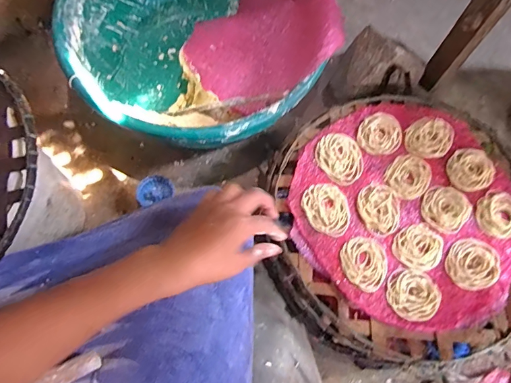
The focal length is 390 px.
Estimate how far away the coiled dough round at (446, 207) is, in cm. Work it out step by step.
Edges: (420, 209), (472, 209)
Real size ~ 7.9 cm
Size in the image = 472 - 420 = 52 px
Depth = focal length * real size / size in the image = 390 * 7.9 / 52 = 59.2 cm
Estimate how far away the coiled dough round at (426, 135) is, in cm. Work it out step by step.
Edges: (404, 137), (454, 137)
Real size ~ 8.0 cm
Size in the image = 454 - 404 = 50 px
Depth = focal length * real size / size in the image = 390 * 8.0 / 50 = 62.4 cm
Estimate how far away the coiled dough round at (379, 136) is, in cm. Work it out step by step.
Edges: (356, 134), (402, 133)
Real size ~ 7.3 cm
Size in the image = sqrt((402 - 356)**2 + (134 - 133)**2) = 46 px
Depth = focal length * real size / size in the image = 390 * 7.3 / 46 = 61.9 cm
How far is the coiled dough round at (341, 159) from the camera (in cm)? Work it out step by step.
Edges: (339, 133), (339, 185)
Real size ~ 8.1 cm
Size in the image = 185 - 133 = 52 px
Depth = focal length * real size / size in the image = 390 * 8.1 / 52 = 60.8 cm
